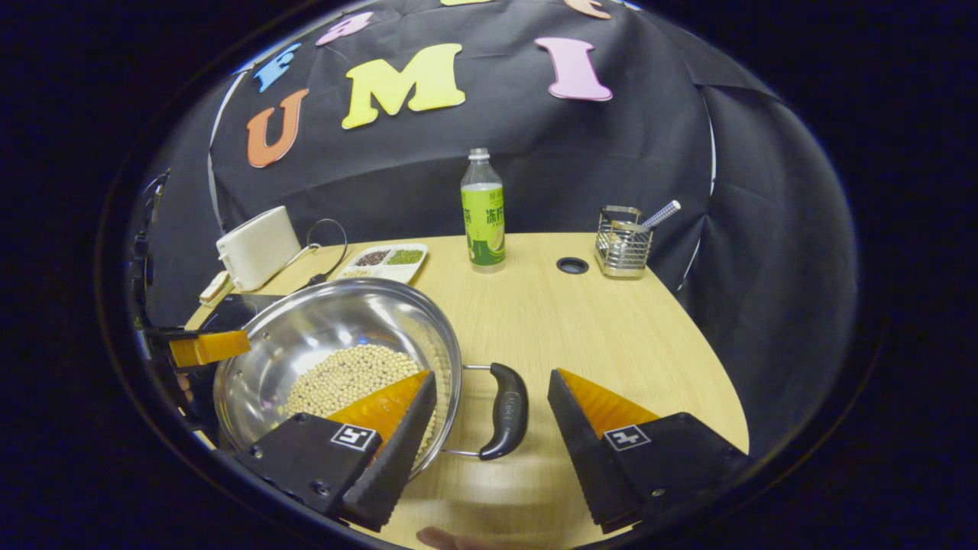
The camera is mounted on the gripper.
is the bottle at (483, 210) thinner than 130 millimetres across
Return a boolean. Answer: true
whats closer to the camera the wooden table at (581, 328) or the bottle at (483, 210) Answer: the wooden table
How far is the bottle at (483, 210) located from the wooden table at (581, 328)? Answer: around 8.8 inches
